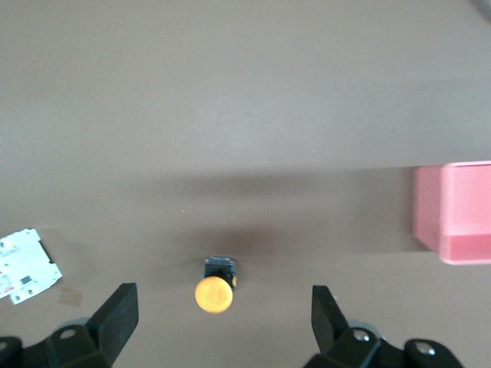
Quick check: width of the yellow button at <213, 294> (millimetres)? Looks like 40 millimetres.
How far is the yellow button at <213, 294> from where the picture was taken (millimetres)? About 308 millimetres from the camera.
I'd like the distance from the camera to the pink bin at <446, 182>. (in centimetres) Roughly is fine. 31 centimetres or so.
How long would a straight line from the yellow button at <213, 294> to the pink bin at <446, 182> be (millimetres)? About 271 millimetres apart.
